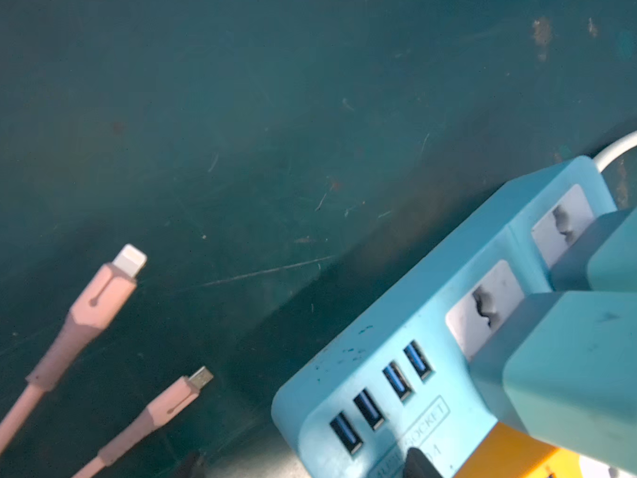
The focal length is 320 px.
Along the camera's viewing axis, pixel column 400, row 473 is 90 millimeters out.
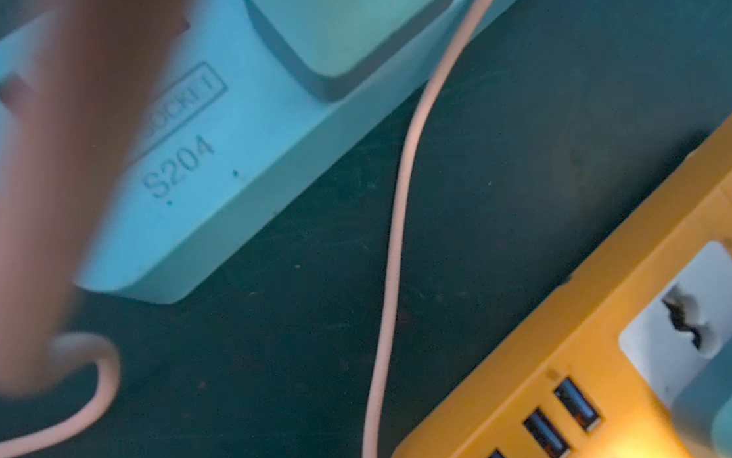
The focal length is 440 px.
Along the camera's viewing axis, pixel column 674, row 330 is 90 millimeters out.
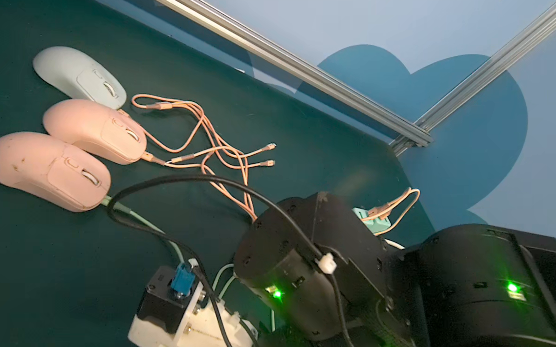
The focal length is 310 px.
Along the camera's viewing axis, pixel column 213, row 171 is 423 millimeters out.
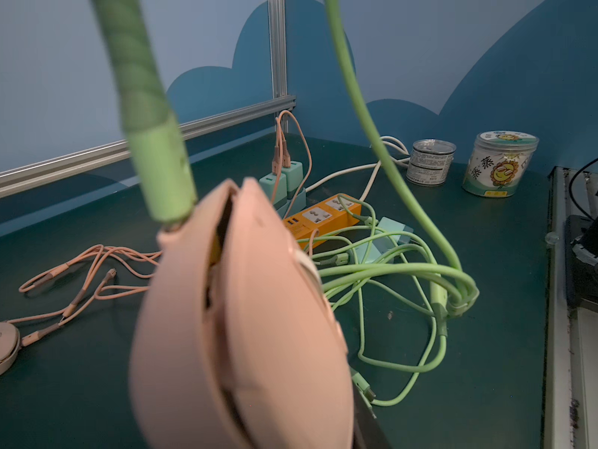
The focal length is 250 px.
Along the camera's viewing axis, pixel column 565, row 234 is 366 millimeters out.
